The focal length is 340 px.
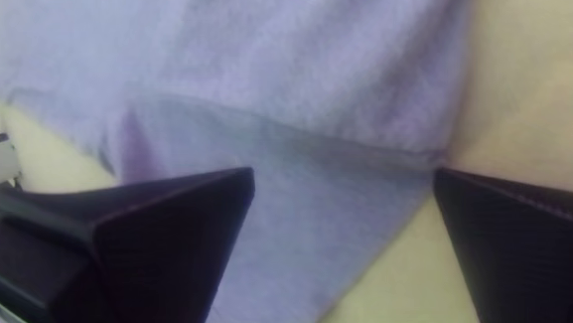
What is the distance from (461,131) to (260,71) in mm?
81

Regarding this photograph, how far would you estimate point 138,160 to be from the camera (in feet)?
0.642

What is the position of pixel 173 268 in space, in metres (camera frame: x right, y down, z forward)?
(-0.027, 0.026, 0.076)

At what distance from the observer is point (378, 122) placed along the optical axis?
0.118 metres

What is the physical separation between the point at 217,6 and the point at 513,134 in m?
0.127

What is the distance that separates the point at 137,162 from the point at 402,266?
15.7cm

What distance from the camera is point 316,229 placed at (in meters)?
0.151

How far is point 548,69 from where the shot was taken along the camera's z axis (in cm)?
8.3

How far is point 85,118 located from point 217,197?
0.186 m

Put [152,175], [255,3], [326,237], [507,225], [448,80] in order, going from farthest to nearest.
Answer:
[152,175] → [326,237] → [255,3] → [448,80] → [507,225]

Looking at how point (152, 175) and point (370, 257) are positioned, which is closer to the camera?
point (370, 257)

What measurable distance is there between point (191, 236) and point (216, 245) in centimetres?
1.6

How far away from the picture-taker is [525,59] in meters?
0.086

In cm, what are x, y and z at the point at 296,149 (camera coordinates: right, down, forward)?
(0.4, -0.5, 14.0)

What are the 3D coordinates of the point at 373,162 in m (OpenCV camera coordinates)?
(0.032, 0.001, 0.125)

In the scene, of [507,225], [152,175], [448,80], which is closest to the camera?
[507,225]

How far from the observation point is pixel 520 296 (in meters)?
0.062

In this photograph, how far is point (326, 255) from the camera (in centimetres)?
15.5

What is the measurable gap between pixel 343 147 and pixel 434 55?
0.049 m

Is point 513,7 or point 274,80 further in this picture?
point 274,80

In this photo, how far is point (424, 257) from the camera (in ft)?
0.431

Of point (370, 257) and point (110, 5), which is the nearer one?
point (370, 257)

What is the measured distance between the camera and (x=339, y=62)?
11.7 centimetres
